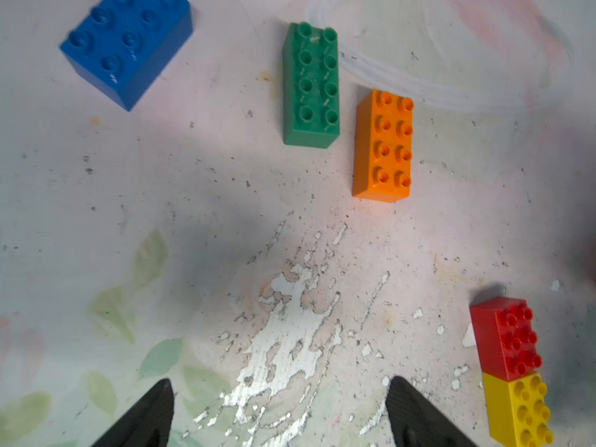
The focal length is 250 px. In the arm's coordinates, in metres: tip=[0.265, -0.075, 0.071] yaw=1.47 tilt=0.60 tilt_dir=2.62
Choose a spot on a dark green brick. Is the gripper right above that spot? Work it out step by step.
Dark green brick: pixel (311, 84)
Going straight down, the gripper lands at: (253, 333)
Error right in the image ≈ 0.031 m
Error up in the image ≈ 0.141 m
Image right, in the arm's axes = (cos(yaw), sin(yaw)) = (cos(1.47), sin(1.47)) = (0.101, 0.995)
Image up, in the arm's axes = (-sin(yaw), cos(yaw)) = (-0.995, 0.101)
Move = error right × image right + error up × image up = 0.031 × (0.101, 0.995) + 0.141 × (-0.995, 0.101) = (-0.137, 0.045) m
New position = tip + move = (0.265, -0.075) + (-0.137, 0.045) = (0.128, -0.030) m
Length of the move = √((-0.137)² + 0.045²) = 0.144 m
Lined up (within 0.02 m)? 0.144 ≥ 0.02, so no
